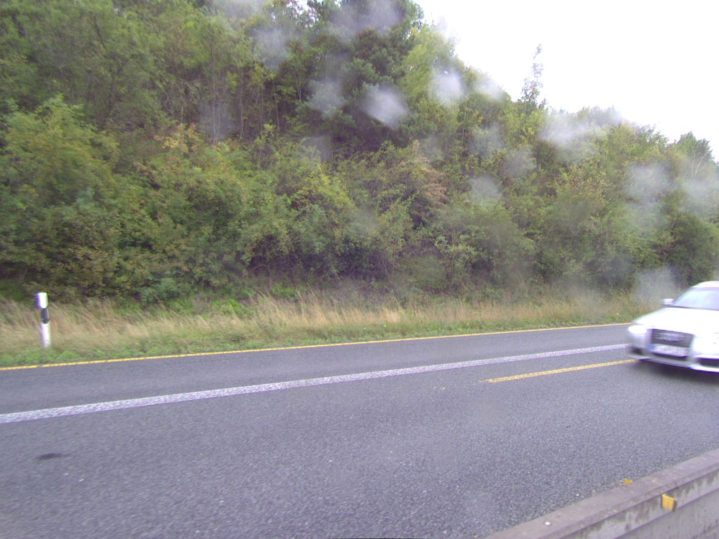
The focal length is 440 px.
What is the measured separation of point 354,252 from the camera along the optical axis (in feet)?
45.6

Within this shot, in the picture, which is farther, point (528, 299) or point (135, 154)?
point (528, 299)

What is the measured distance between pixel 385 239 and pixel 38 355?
8.85 meters

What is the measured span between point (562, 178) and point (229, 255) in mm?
18795

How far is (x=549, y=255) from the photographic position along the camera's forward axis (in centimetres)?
1836

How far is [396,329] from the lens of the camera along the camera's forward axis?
420 inches

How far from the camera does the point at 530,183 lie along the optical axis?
21.4 m

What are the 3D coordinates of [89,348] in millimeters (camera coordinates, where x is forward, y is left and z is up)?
(7576, 4476, -1264)

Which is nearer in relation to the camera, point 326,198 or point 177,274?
point 177,274

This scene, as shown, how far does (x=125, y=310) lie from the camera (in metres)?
10.3

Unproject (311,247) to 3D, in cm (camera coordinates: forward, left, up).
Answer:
(1244, 132, 59)

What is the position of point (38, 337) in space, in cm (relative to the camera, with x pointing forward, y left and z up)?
(757, 528, -109)

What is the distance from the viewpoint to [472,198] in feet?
58.6

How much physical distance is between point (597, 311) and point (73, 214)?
1583 centimetres

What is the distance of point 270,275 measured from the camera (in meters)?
13.1

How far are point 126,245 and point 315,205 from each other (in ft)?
16.2

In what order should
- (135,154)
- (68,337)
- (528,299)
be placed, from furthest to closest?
(528,299) > (135,154) > (68,337)

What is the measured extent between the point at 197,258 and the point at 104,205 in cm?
243

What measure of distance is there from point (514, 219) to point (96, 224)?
15.6 meters

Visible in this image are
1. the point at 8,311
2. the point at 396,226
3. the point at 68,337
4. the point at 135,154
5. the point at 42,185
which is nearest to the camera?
the point at 68,337

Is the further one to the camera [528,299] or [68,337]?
[528,299]

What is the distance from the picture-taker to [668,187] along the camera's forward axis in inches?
947

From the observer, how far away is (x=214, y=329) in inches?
356
